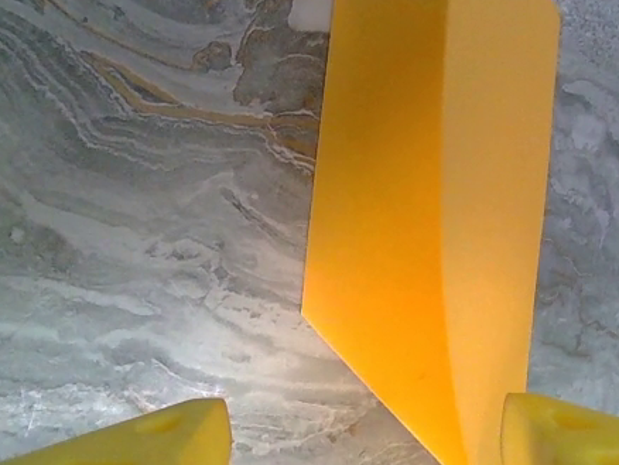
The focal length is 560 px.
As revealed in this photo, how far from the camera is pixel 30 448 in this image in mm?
129

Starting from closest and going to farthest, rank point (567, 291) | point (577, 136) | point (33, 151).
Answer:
point (33, 151) < point (577, 136) < point (567, 291)

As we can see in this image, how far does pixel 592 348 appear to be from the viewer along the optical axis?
256 mm

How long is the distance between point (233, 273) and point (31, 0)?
0.244 feet

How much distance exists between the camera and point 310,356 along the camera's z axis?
165 millimetres

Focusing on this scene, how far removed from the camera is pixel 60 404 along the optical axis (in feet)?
0.426

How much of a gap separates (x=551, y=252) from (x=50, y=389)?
18.4 cm

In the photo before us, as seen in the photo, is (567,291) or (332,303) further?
(567,291)

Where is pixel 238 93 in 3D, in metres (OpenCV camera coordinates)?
(-0.017, -0.034, 0.135)

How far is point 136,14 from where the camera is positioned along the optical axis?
0.119 metres

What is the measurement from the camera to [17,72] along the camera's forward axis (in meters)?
0.111

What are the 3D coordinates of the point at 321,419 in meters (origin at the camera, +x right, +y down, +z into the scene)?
(0.004, 0.057, 0.173)

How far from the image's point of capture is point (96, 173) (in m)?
0.122

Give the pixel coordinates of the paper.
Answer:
(419, 216)

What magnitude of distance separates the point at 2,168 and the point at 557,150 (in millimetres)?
184

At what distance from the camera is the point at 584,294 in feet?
0.792

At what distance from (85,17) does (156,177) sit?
36mm

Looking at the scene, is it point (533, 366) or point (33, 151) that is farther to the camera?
point (533, 366)
